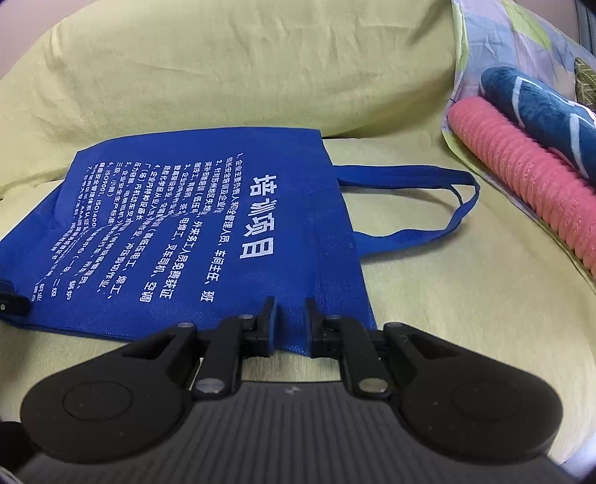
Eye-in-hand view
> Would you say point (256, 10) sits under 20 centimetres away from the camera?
Nope
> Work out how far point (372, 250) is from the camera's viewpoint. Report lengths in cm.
19.6 centimetres
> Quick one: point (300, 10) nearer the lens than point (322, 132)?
Yep
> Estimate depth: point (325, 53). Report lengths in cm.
37.1 centimetres
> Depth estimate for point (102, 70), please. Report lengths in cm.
39.0 centimetres
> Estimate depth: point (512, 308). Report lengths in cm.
14.5 centimetres
